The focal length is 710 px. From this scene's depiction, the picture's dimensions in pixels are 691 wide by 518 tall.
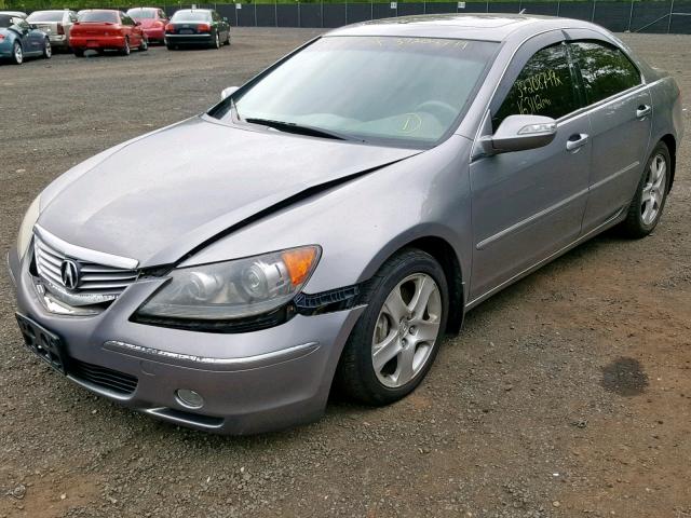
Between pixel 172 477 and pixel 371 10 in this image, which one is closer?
pixel 172 477

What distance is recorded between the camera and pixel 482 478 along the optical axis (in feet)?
8.87

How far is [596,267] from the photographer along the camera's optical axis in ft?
15.8

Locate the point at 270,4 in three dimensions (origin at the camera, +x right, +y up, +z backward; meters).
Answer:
(-4.67, 15.83, -44.38)

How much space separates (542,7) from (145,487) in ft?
126

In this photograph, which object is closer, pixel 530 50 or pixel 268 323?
pixel 268 323

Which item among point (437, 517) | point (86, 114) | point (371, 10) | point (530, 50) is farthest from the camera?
point (371, 10)

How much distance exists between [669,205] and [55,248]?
5.12 meters

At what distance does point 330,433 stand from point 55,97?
1142 centimetres

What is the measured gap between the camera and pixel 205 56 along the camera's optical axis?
22.2 m

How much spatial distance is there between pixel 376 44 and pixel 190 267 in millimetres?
2043

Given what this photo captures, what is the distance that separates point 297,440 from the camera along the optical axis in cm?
292

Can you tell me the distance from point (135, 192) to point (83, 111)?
347 inches

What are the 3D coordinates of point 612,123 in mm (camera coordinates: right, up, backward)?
(1657, 840, -4418)

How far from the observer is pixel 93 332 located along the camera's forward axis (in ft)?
8.64

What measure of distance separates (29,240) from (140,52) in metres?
23.2

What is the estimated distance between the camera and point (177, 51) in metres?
25.2

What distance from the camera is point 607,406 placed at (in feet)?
10.5

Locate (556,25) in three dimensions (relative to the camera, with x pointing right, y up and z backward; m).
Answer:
(1.26, 1.40, -4.26)

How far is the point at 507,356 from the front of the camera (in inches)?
143

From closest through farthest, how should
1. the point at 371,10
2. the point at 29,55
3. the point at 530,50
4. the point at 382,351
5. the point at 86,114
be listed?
the point at 382,351, the point at 530,50, the point at 86,114, the point at 29,55, the point at 371,10

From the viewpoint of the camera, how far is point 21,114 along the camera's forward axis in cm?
1069

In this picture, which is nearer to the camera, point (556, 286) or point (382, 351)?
point (382, 351)
